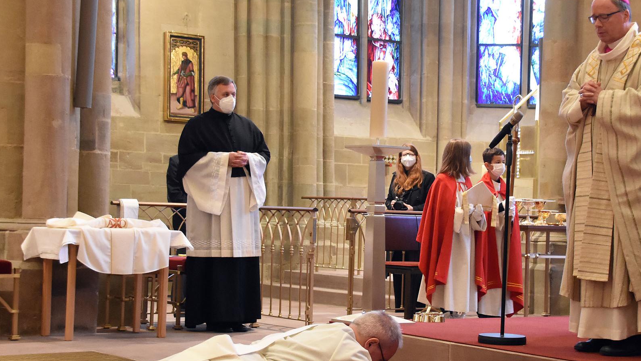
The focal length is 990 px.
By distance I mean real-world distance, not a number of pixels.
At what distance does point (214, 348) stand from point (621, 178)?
2.32m

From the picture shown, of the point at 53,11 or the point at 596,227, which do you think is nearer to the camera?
the point at 596,227

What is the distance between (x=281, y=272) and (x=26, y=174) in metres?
2.71

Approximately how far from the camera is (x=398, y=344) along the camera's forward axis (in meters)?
4.19

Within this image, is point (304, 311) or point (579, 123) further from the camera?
point (304, 311)

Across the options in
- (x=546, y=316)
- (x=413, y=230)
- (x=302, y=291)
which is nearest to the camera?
(x=546, y=316)

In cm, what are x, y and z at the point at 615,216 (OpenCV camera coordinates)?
(151, 18, 497)

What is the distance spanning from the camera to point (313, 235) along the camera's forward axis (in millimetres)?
9246

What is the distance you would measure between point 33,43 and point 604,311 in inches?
193

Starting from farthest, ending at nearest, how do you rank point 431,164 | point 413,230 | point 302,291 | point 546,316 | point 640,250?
point 431,164 → point 302,291 → point 413,230 → point 546,316 → point 640,250

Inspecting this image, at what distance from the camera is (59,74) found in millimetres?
7813

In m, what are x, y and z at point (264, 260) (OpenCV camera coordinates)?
(-0.83, 1.18, 14.63)

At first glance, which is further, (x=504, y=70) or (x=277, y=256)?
(x=504, y=70)

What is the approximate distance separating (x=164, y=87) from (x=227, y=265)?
693cm

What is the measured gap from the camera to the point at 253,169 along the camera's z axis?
8152 mm

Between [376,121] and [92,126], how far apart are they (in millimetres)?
2873

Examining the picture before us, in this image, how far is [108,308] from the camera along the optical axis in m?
8.35

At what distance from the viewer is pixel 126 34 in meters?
14.4

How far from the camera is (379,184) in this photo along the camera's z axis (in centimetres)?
691

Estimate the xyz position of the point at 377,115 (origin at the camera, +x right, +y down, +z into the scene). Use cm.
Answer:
(39, -44, 674)

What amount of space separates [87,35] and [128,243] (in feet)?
5.73

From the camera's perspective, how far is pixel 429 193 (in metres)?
8.50

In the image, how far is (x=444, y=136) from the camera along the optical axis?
54.7 feet
